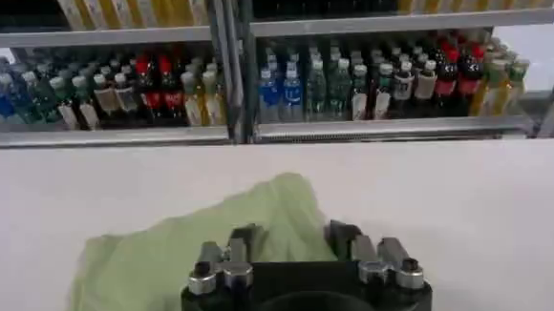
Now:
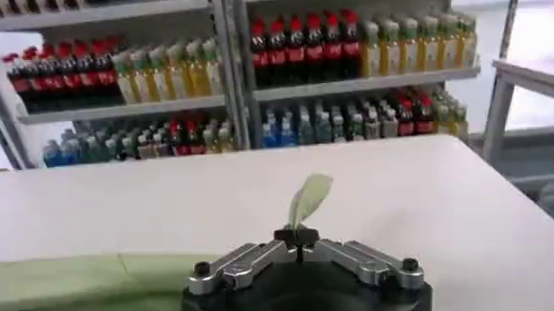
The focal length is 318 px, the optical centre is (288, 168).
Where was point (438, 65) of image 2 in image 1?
[507, 1]
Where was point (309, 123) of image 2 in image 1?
[322, 72]
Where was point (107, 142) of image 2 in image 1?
[52, 81]
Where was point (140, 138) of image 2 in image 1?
[98, 79]
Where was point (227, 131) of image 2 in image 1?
[214, 75]
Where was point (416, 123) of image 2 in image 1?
[460, 81]
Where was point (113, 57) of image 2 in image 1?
out of view
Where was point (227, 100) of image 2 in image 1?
[214, 33]
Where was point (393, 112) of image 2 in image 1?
[433, 64]
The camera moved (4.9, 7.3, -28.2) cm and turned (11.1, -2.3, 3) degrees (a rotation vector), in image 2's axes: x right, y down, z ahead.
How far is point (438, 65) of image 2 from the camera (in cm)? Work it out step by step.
Match in image 1: (507, 1)
Lens distortion: small
Corrected for the turn = (507, 1) rotated by (-11.1, 2.3, -3) degrees = (500, 59)
Parallax in x = 500 − 438 = 62 px
Pixels from centre = 500 − 288 = 212 px
Depth = (focal length × move right − pixels from centre × move ahead) ÷ parallax = (318 × 4.9 − 212 × (-28.2)) ÷ 62 = (1558.2 − (-5978.4)) ÷ 62 = 7536.6 ÷ 62 = 121.6 cm
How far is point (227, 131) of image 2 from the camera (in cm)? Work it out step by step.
Match in image 1: (214, 75)
Lens distortion: small
Corrected for the turn = (214, 75) rotated by (-11.1, 2.3, -3) degrees = (227, 143)
Parallax in y = 143 − 131 = 12 px
Pixels from centre = 143 − 168 = -25 px
Depth = (focal length × move down − pixels from centre × move ahead) ÷ parallax = (318 × 7.3 − (-25) × (-28.2)) ÷ 12 = (2321.4 − 705) ÷ 12 = 1616.4 ÷ 12 = 134.7 cm
